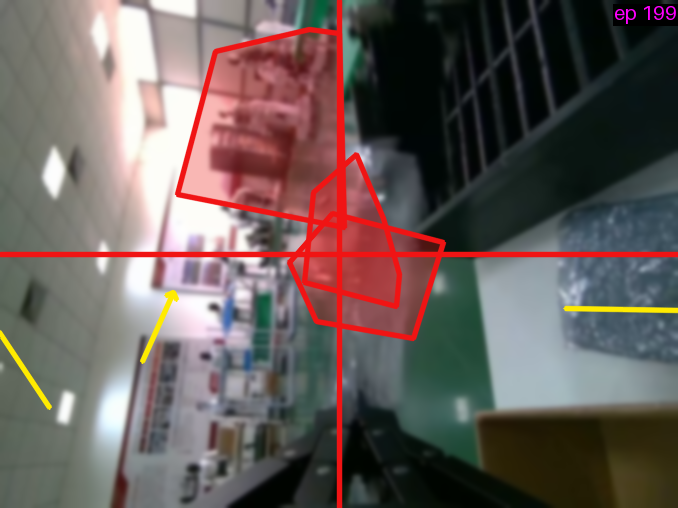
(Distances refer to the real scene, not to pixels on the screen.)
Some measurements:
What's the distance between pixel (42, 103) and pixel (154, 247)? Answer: 3.50 m.
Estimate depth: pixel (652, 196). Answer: 0.42 m.
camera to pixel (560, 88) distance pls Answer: 0.42 m.
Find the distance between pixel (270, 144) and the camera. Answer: 8.27 m.
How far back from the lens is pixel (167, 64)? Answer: 7.95 m.
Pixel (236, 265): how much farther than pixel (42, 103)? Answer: 2.11 m.
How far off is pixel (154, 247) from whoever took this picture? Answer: 8.09 m.
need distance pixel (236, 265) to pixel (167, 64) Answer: 4.22 m.
